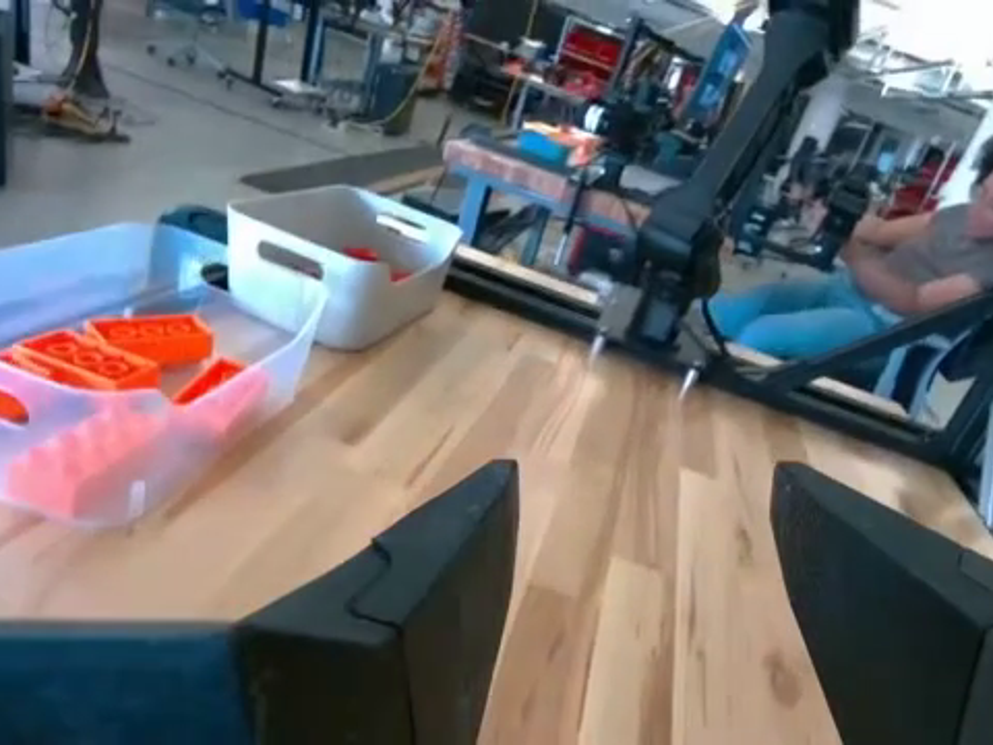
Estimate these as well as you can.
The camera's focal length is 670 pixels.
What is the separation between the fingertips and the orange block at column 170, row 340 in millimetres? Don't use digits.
Four hundred thirty-two millimetres
